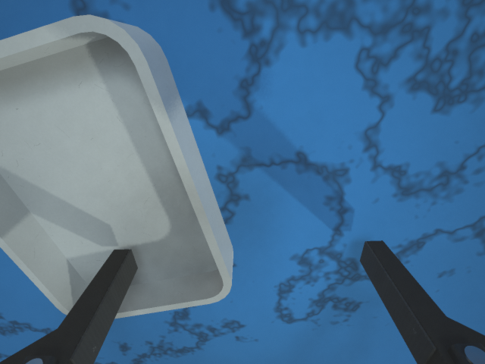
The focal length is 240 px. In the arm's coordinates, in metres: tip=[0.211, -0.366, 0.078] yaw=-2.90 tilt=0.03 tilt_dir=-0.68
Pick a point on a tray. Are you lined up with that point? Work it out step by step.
Tray: at (104, 169)
Going straight down, the gripper lands at: (247, 241)
Offset right in the picture ≈ -0.045 m
Offset up in the picture ≈ 0.034 m
Picture right, in the arm's axes = (cos(yaw), sin(yaw)) = (cos(-2.90), sin(-2.90)) = (-0.971, -0.239)
Picture up, in the arm's axes = (-sin(yaw), cos(yaw)) = (0.239, -0.971)
Move = offset right × picture right + offset up × picture up = -0.045 × (-0.971, -0.239) + 0.034 × (0.239, -0.971) = (0.052, -0.022) m
Target = tip + move = (0.211, -0.366) + (0.052, -0.022) = (0.263, -0.388) m
Distance to move = √(0.052² + (-0.022)²) = 0.056 m
Lined up (within 0.02 m)? 0.056 ≥ 0.02, so no
